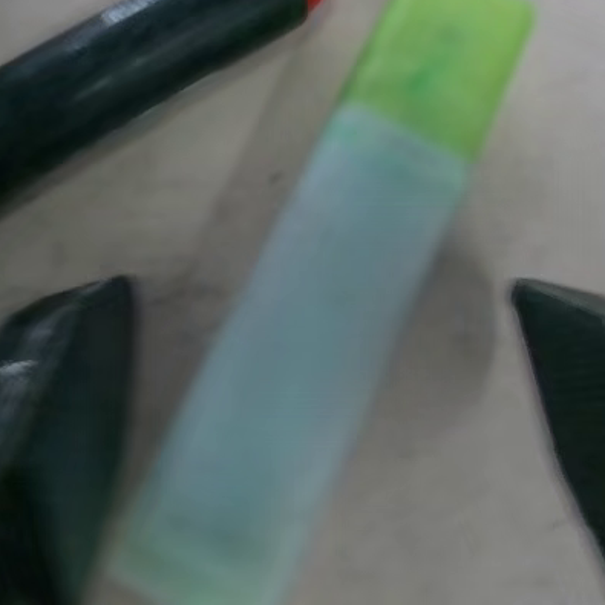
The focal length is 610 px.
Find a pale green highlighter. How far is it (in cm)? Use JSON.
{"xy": [336, 316], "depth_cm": 9.0}
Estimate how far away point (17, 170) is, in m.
0.094
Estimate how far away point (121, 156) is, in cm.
10.4
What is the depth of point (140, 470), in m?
0.091
